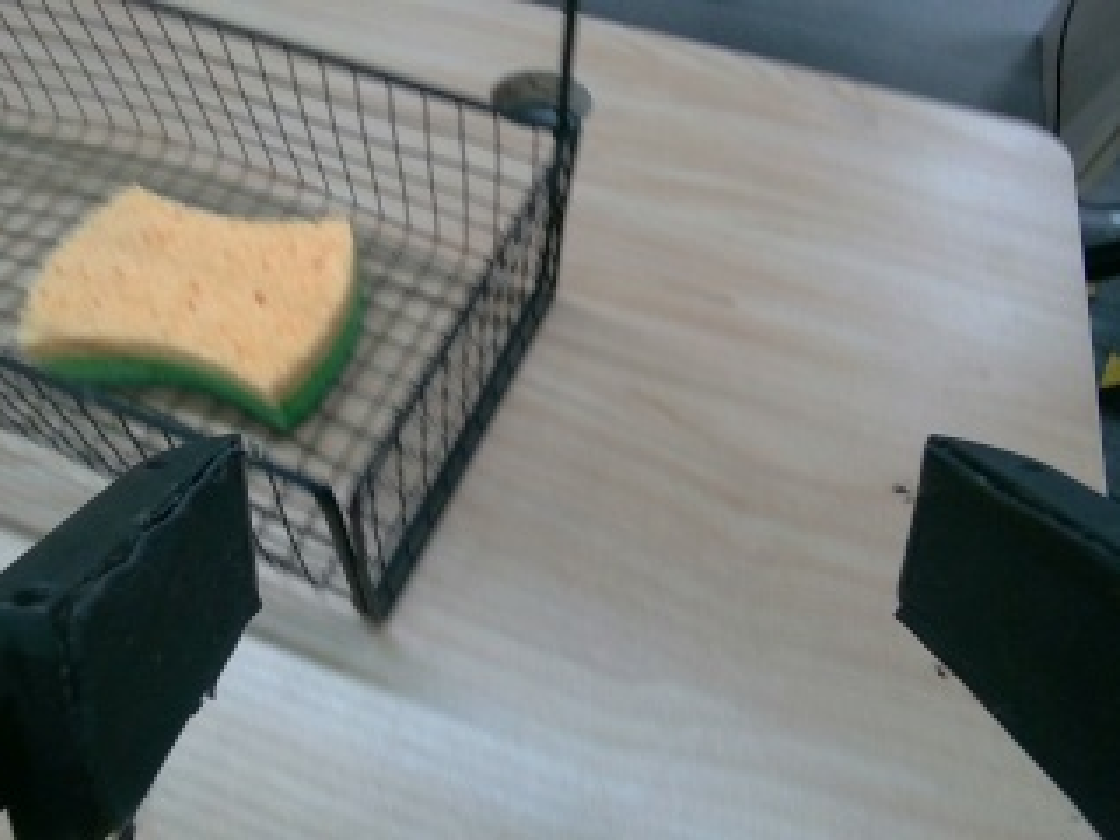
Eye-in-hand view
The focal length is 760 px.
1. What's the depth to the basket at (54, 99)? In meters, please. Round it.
0.35 m.
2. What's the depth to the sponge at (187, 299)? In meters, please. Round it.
0.24 m.
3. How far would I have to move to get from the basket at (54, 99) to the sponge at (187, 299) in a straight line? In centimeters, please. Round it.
18 cm.
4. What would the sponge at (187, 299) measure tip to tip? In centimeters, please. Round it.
10 cm.
